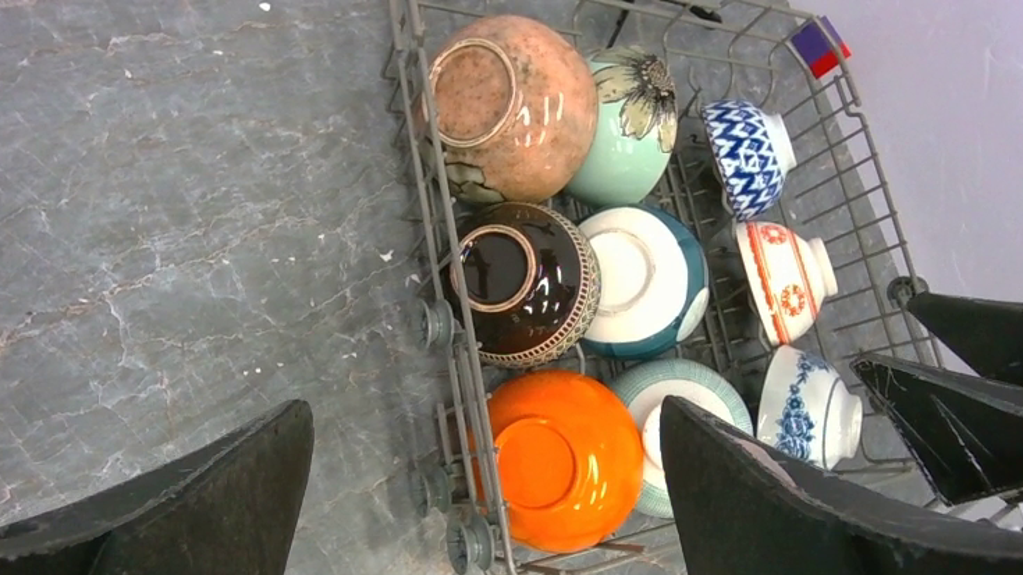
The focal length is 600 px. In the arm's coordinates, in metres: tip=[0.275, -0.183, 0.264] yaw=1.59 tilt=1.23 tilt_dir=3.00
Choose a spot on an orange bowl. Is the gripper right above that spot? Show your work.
Orange bowl: at (561, 421)
Spot straight below the gripper: (316, 482)
Offset right in the picture ≈ 0.123 m
Offset up in the picture ≈ 0.032 m
Picture right, in the arm's axes = (cos(yaw), sin(yaw)) = (cos(1.59), sin(1.59)) = (-0.019, 1.000)
Picture up, in the arm's axes = (-sin(yaw), cos(yaw)) = (-1.000, -0.019)
Move = offset right × picture right + offset up × picture up = 0.123 × (-0.019, 1.000) + 0.032 × (-1.000, -0.019) = (-0.034, 0.122) m
Goal = tip + move = (0.275, -0.183) + (-0.034, 0.122) = (0.241, -0.061) m
Length of the move = √((-0.034)² + 0.122²) = 0.127 m
Lined up (within 0.02 m)? 0.127 ≥ 0.02, so no
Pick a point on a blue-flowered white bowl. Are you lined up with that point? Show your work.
Blue-flowered white bowl: at (749, 139)
Spot straight below the gripper: (316, 482)
Offset right in the picture ≈ 0.305 m
Offset up in the picture ≈ 0.270 m
Picture right, in the arm's axes = (cos(yaw), sin(yaw)) = (cos(1.59), sin(1.59)) = (-0.019, 1.000)
Picture up, in the arm's axes = (-sin(yaw), cos(yaw)) = (-1.000, -0.019)
Move = offset right × picture right + offset up × picture up = 0.305 × (-0.019, 1.000) + 0.270 × (-1.000, -0.019) = (-0.276, 0.300) m
Goal = tip + move = (0.275, -0.183) + (-0.276, 0.300) = (-0.001, 0.117) m
Length of the move = √((-0.276)² + 0.300²) = 0.408 m
Lined up (within 0.02 m)? 0.408 ≥ 0.02, so no
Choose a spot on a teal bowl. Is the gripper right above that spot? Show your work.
Teal bowl: at (622, 167)
Spot straight below the gripper: (316, 482)
Offset right in the picture ≈ 0.170 m
Offset up in the picture ≈ 0.205 m
Picture right, in the arm's axes = (cos(yaw), sin(yaw)) = (cos(1.59), sin(1.59)) = (-0.019, 1.000)
Picture up, in the arm's axes = (-sin(yaw), cos(yaw)) = (-1.000, -0.019)
Move = offset right × picture right + offset up × picture up = 0.170 × (-0.019, 1.000) + 0.205 × (-1.000, -0.019) = (-0.208, 0.166) m
Goal = tip + move = (0.275, -0.183) + (-0.208, 0.166) = (0.067, -0.017) m
Length of the move = √((-0.208)² + 0.166²) = 0.266 m
Lined up (within 0.02 m)? 0.266 ≥ 0.02, so no
